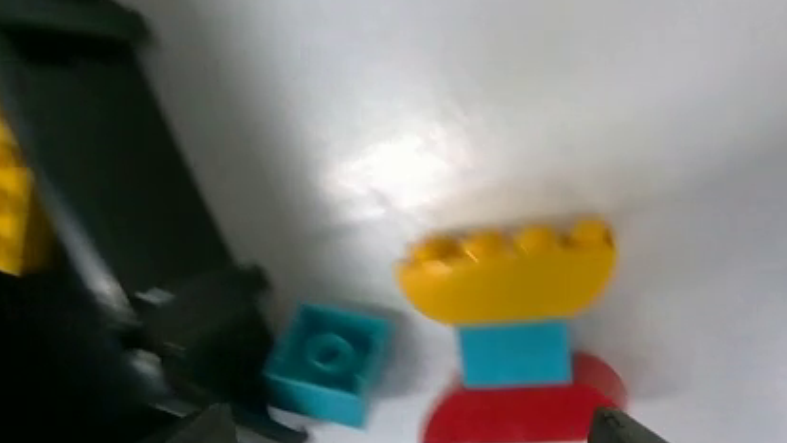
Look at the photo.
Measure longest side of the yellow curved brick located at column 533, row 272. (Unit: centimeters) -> 6.0cm
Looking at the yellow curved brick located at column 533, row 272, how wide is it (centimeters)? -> 2.7cm
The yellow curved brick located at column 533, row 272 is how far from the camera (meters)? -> 0.208m
